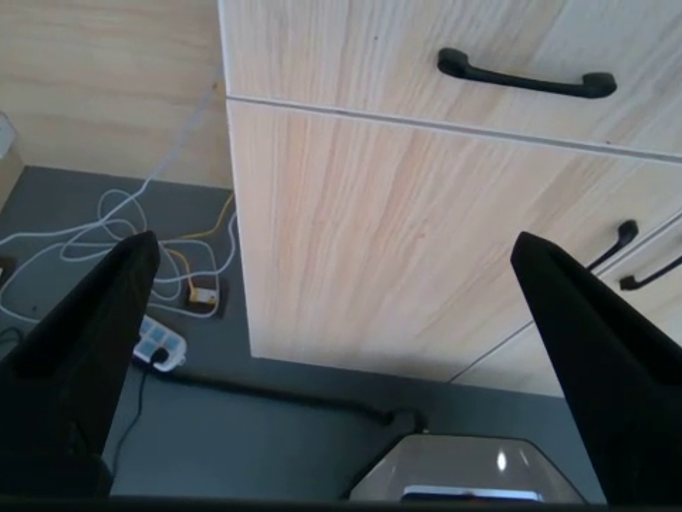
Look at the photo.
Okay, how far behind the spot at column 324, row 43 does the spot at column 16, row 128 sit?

About 29.3 inches.

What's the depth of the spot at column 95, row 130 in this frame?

About 42.4 inches.

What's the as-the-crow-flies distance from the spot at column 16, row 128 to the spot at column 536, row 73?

About 47.2 inches.

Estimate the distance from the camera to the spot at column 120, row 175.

About 47.4 inches.

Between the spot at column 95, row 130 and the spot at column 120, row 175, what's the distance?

About 6.1 inches.

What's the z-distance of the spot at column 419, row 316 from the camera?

About 30.0 inches.

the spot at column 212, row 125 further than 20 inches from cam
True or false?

True.

